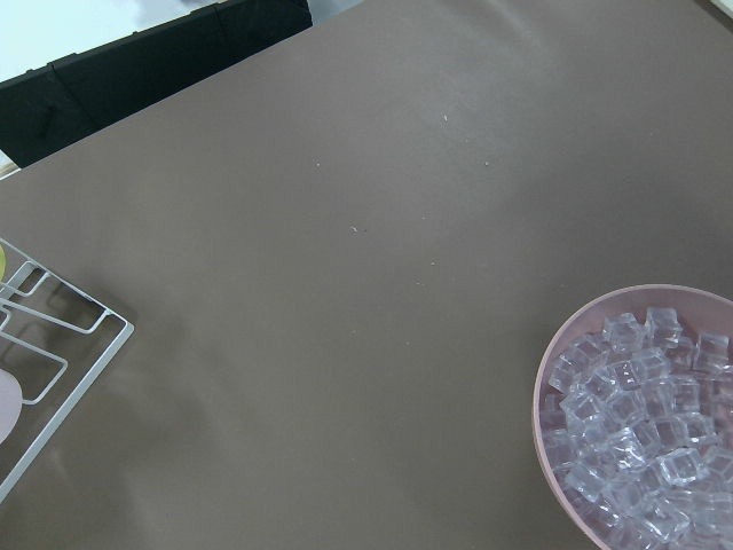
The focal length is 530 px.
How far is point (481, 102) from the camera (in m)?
0.58
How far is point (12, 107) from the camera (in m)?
0.58
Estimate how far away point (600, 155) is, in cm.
54.7
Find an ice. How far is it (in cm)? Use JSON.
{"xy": [624, 332], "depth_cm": 40.9}
